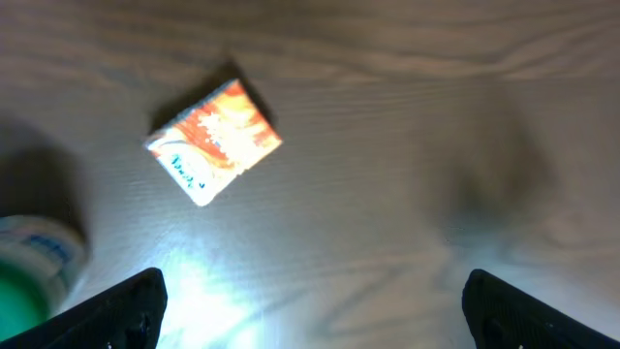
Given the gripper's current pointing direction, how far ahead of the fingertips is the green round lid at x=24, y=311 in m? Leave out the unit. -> 0.025
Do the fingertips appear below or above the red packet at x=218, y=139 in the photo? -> below
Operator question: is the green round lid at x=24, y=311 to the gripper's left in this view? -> yes
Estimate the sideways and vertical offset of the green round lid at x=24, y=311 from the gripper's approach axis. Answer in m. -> left 0.125 and down 0.042
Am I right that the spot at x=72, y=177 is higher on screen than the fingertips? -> yes
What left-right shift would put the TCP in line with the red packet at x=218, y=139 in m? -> left 0.061
